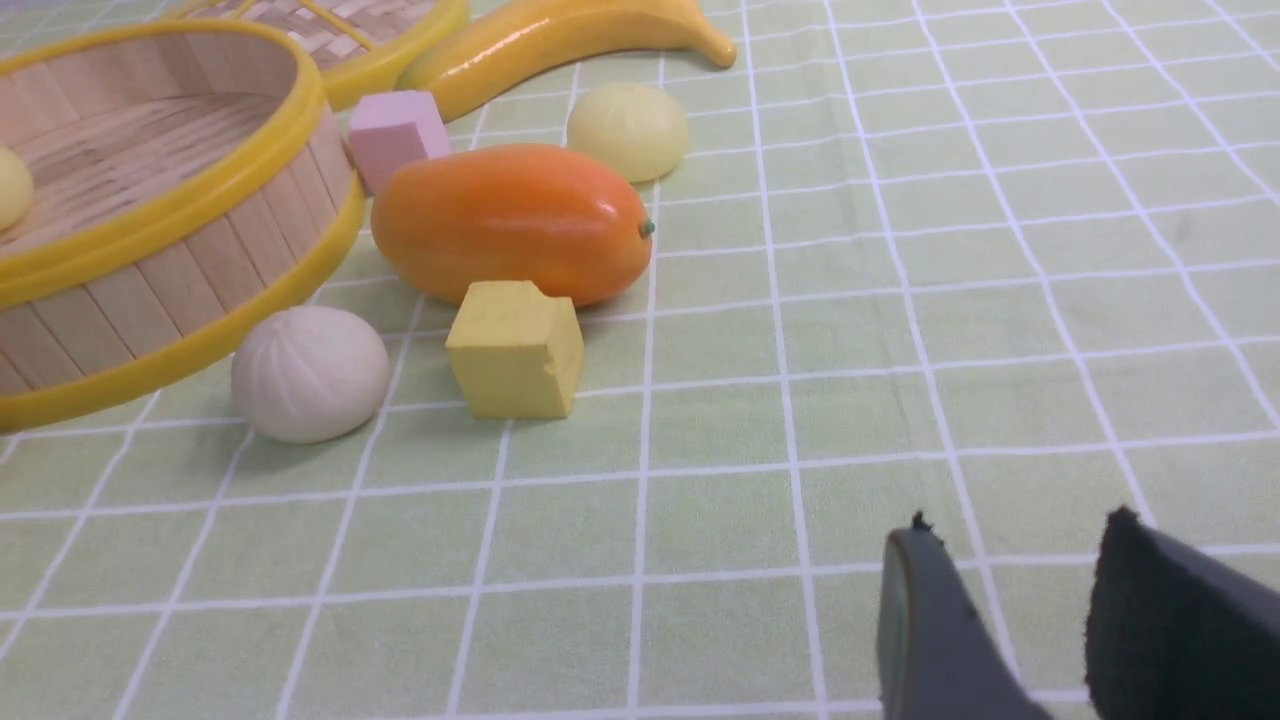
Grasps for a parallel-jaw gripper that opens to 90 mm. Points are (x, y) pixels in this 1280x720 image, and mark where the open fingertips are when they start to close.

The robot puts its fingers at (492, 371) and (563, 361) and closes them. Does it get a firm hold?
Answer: No

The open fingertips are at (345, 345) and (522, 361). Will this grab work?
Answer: No

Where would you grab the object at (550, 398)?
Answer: [[439, 383], [617, 349]]

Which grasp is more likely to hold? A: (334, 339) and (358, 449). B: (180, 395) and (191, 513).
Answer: A

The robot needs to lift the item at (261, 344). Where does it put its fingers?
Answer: [[221, 448], [419, 347]]

